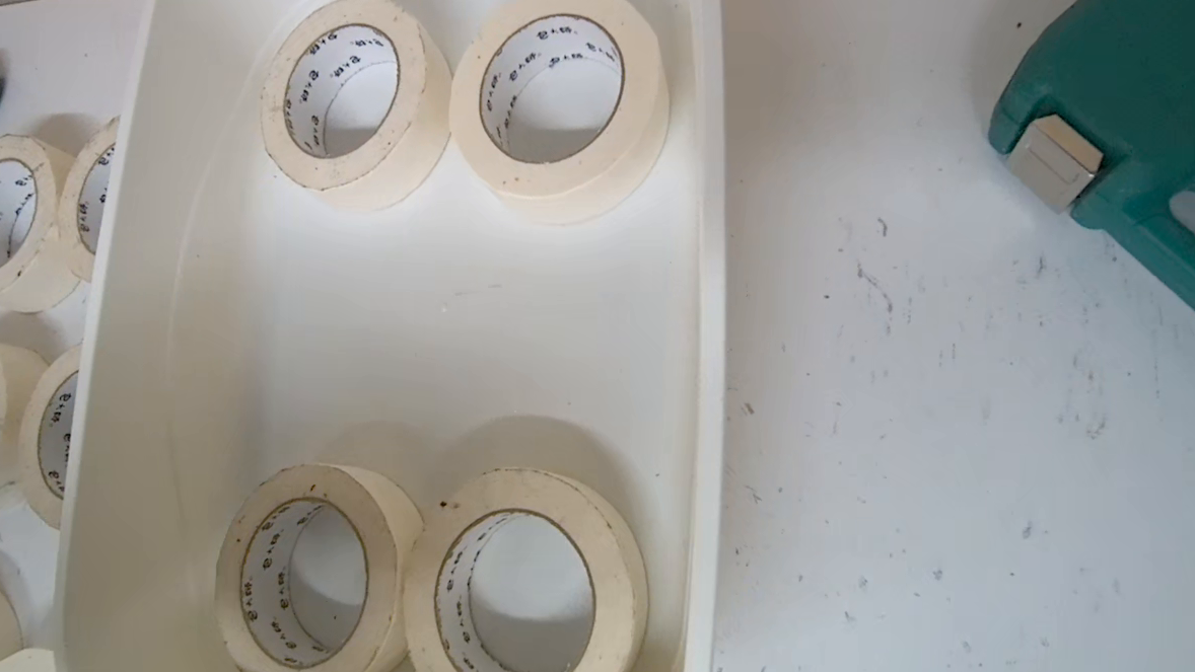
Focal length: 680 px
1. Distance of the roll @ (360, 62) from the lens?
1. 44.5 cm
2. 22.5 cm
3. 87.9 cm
1
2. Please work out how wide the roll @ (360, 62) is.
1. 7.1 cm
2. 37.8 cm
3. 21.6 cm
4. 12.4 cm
4
